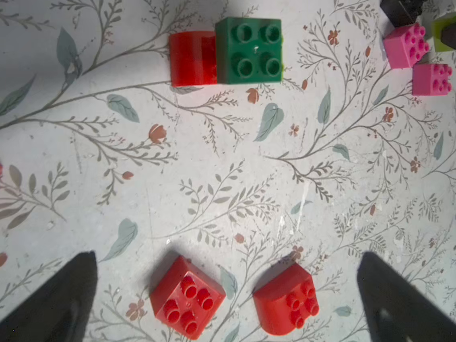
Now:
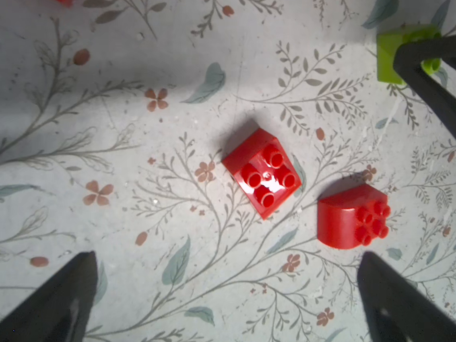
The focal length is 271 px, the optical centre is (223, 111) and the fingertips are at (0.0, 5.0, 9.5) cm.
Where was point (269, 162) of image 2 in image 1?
[185, 295]
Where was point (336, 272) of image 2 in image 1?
out of view
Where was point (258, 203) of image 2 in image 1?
[184, 332]
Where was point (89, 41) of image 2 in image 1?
[4, 245]
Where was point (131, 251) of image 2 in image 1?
out of view
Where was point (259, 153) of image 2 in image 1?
[176, 288]
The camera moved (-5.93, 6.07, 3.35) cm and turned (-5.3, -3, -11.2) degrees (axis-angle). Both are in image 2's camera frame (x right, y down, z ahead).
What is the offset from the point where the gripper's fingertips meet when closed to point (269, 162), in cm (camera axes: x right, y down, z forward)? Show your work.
In image 1: (185, 295)
Lens distortion: small
Corrected for the turn = (185, 295) rotated by (5.3, 3, 11.2) degrees = (171, 251)
Shift in x = 171 − 269 = -98 px
Pixels from centre = 171 − 223 = -52 px
Depth = (focal length × move right − pixels from centre × move ahead) / shift = (271 × (-5.93) − (-52) × 3.35) / (-98) = (-1607.03 − (-174.2)) / (-98) = -1432.83 / (-98) = 14.6 cm
Right of the camera ≈ 2.5 cm
Down from the camera ≈ 2.6 cm
From the fingertips = (right, down, depth) − fingertips = (2.5, 2.6, 14.6) − (0.0, 5.0, 9.5) = (2.5, -2.4, 5.1) cm
Between the fingers? no
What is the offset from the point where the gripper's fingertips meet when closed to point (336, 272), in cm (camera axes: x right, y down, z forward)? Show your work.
In image 1: out of view, so can't triangulate
Estimated depth ≈ 22.4 cm
Right of the camera ≈ 9.4 cm
Down from the camera ≈ 12.4 cm
From the fingertips = (right, down, depth) − fingertips = (9.4, 12.4, 22.4) − (0.0, 5.0, 9.5) = (9.4, 7.4, 12.9) cm
Between the fingers? no
